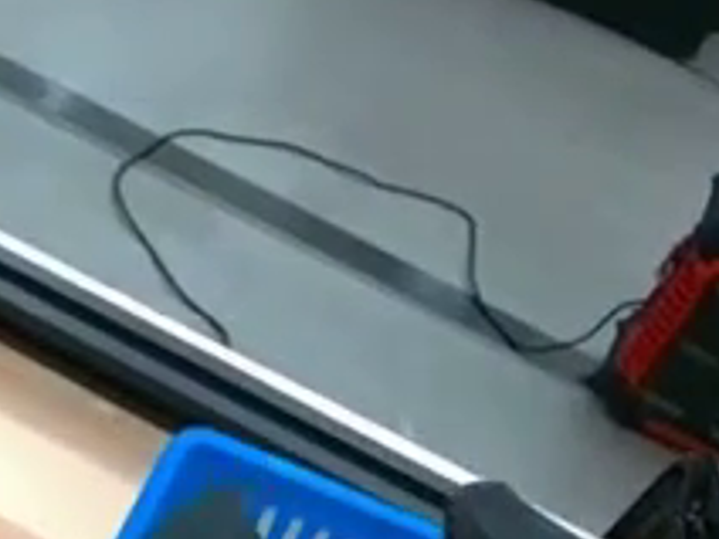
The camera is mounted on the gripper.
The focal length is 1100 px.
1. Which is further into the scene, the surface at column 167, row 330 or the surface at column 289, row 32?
The surface at column 289, row 32.
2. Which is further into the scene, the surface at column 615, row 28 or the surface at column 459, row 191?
The surface at column 615, row 28.
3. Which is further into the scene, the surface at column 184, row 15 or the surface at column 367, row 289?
The surface at column 184, row 15.
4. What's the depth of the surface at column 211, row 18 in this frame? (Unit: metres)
2.12 m.
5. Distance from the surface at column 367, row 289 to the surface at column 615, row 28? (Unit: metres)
1.15 m.
